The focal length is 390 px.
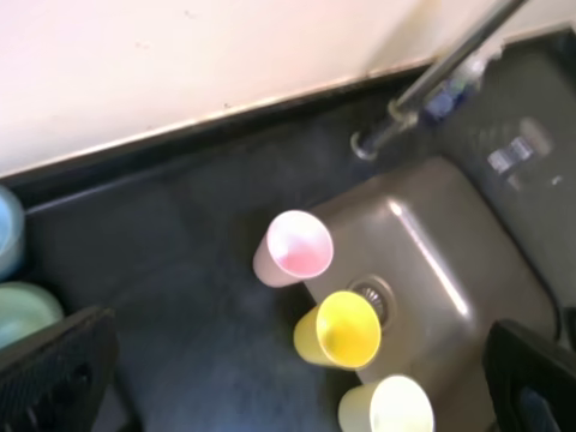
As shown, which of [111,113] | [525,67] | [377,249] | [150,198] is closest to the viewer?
[111,113]

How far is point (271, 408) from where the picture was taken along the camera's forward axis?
1.360ft

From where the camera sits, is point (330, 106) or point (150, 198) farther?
point (330, 106)

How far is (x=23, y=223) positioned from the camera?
0.367 m

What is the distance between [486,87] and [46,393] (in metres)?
1.044

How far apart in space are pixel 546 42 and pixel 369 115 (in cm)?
83.7

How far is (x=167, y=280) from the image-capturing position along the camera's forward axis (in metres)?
0.425

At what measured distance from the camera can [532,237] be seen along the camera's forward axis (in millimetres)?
739

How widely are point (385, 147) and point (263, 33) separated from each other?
34.9 centimetres

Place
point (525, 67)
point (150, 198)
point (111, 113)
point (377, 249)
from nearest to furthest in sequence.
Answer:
point (111, 113), point (150, 198), point (377, 249), point (525, 67)

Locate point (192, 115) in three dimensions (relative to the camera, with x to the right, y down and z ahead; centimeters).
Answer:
(-11.3, -11.9, 45.8)

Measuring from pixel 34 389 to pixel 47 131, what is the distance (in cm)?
34.9

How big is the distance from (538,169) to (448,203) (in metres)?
0.327

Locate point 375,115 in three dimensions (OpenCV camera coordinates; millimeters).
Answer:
(153, -177, 691)

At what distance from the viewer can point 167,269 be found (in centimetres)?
42.9

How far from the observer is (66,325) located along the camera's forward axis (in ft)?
0.266

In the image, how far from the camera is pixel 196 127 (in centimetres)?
47.4

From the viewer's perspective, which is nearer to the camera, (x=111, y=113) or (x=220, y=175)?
(x=111, y=113)

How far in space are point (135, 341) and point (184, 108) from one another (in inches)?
10.01

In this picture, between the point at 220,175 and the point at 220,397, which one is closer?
the point at 220,397

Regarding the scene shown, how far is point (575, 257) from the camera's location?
0.768 meters

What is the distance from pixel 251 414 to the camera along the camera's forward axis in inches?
15.91

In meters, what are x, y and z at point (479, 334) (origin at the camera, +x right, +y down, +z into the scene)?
(0.284, 0.176, 0.581)
